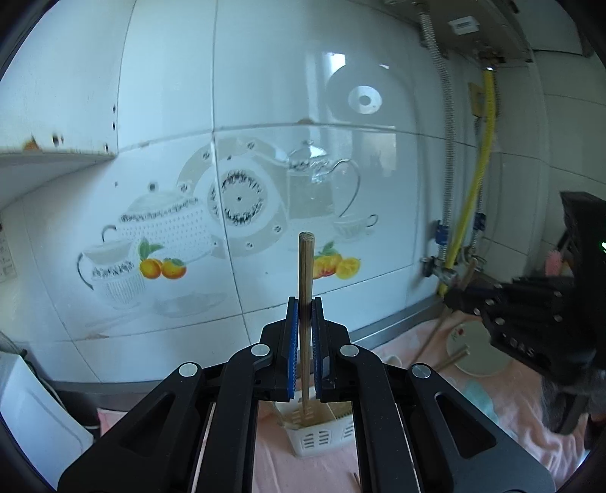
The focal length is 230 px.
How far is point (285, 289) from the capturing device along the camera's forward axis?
1.101 feet

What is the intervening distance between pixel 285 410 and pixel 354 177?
34.2 centimetres

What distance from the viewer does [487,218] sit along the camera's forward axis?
0.510m

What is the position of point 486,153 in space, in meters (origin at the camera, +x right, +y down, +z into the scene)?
(0.339, -0.172, 0.313)

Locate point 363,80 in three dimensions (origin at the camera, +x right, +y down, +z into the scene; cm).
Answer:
(8.5, -24.4, 27.6)

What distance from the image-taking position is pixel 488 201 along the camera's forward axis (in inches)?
19.56

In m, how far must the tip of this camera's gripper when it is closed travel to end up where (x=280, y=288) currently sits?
0.206

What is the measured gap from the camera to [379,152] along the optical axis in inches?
12.75

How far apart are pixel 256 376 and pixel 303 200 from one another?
256mm

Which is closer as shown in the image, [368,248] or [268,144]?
[268,144]

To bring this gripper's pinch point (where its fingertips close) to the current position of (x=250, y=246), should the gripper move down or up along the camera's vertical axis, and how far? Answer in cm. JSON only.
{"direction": "up", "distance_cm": 3.3}

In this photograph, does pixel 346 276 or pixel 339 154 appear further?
pixel 346 276

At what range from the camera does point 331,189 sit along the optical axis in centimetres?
31.3

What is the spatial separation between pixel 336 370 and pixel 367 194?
0.303 meters

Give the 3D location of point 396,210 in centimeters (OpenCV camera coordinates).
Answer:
(15.4, -5.8, 37.1)

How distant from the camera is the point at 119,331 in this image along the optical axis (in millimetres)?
250

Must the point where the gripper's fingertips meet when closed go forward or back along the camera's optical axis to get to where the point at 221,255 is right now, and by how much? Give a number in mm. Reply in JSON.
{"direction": "forward", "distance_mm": 152}

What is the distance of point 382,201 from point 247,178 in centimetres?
21.1

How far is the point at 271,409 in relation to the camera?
1.139 ft

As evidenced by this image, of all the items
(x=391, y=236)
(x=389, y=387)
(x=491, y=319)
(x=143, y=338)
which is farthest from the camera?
(x=391, y=236)

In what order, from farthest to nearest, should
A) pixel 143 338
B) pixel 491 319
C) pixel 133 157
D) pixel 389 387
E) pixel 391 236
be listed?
pixel 391 236, pixel 143 338, pixel 133 157, pixel 491 319, pixel 389 387

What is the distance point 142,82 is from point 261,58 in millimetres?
152

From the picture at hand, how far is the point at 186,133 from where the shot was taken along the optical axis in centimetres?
22.0

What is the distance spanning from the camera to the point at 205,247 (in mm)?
272

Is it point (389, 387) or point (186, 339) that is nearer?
point (389, 387)

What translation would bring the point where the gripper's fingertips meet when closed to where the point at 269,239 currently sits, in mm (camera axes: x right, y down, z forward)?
(-47, -42, 171)

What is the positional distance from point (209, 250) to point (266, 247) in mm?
75
